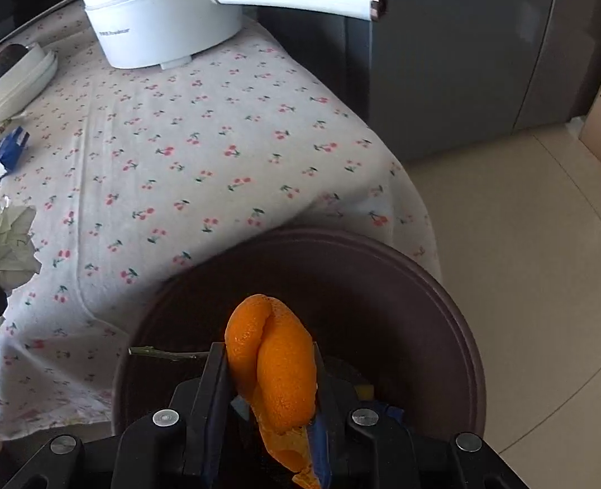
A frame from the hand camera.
The point at <260, 314> sits 10.7 centimetres from the camera.
The straight-line distance between the point at <63, 383> and the point at <260, 314> is 28.1 centimetres.
Between the point at <540, 314> and the point at <552, 227>, the greater distance from the camera belongs to the point at <552, 227>.
Relative to the camera, the point at <5, 355> sits at a depth of 19.2 centimetres.
Between the point at <523, 304> and the point at <63, 383>, the object deeper in the scene is the point at <523, 304>.
As the crow flies, the point at <480, 189> to the point at <552, 227> is 17.8 centimetres.
